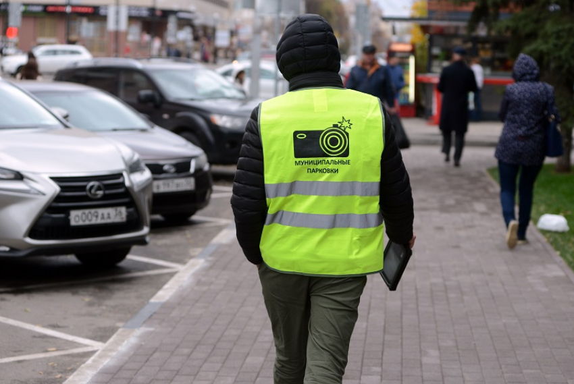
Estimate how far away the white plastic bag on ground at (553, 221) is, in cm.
1060.2
